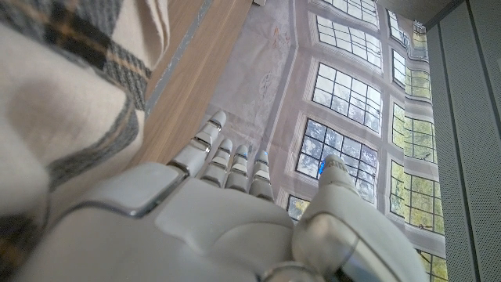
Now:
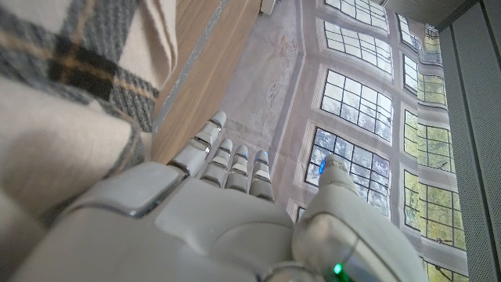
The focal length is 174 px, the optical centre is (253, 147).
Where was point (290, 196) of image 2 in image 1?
[281, 184]
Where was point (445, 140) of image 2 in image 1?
[428, 133]
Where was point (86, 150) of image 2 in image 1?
[84, 107]
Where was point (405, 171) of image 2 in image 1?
[392, 161]
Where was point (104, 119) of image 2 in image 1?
[101, 82]
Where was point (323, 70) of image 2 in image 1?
[315, 63]
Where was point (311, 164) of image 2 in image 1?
[301, 154]
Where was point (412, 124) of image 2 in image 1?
[400, 117]
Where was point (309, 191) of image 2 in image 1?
[300, 180]
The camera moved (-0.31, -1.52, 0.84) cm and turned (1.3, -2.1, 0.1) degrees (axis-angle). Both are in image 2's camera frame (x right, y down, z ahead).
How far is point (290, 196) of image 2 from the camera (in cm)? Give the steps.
Same point in image 1: (281, 184)
Lens distortion: small
Without the rotation = (281, 184) rotated by (-1.3, 2.1, -0.1) degrees = (288, 188)
Shift in y = 188 - 196 = -8 px, too small to triangulate
Depth by eye ≈ 46.5 cm
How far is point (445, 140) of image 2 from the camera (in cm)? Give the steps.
Same point in image 1: (428, 133)
Lens distortion: small
Without the rotation = (428, 133) rotated by (-1.3, 2.1, -0.1) degrees = (441, 136)
Shift in x = 441 - 445 = -4 px, too small to triangulate
Depth by eye ≈ 65.8 cm
